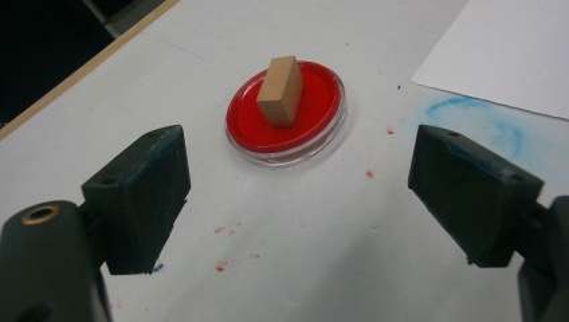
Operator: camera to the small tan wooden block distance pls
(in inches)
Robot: It's about 6 in away.
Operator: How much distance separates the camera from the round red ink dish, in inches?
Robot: About 7 in.
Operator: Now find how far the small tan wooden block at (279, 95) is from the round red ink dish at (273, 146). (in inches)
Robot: roughly 1 in
